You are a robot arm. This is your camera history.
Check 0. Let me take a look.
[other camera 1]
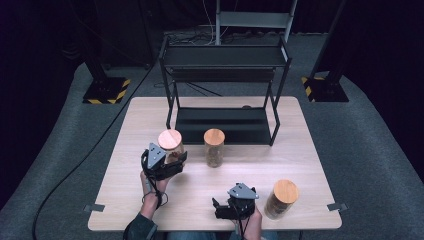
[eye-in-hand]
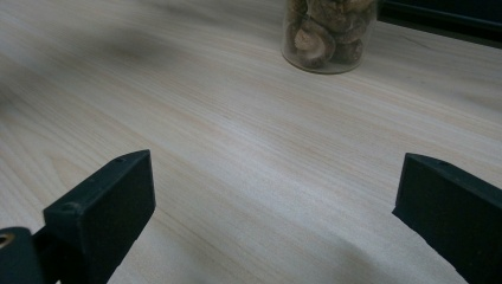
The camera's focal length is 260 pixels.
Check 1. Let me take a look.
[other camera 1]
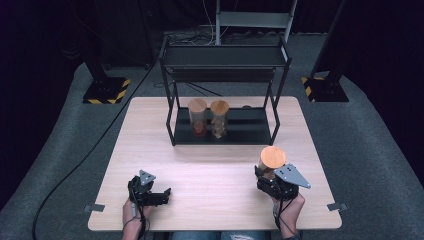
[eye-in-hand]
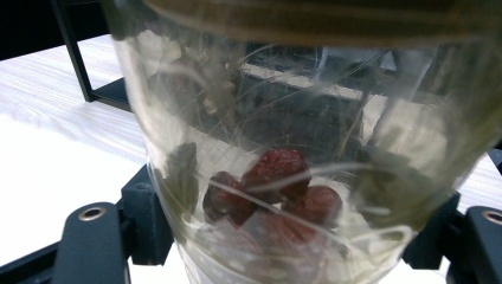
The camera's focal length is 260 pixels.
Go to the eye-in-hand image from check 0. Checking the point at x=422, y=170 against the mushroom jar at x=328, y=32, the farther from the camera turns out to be the mushroom jar at x=328, y=32.
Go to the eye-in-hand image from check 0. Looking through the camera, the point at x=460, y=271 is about 0.07 m away.
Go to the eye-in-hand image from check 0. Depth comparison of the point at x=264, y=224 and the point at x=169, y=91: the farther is the point at x=169, y=91.
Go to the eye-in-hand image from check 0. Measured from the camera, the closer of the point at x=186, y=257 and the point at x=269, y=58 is the point at x=186, y=257.
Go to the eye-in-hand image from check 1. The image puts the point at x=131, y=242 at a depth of 0.07 m.
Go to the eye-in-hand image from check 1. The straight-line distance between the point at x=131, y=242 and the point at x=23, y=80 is 0.49 m.
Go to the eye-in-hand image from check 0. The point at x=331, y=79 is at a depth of 0.18 m.
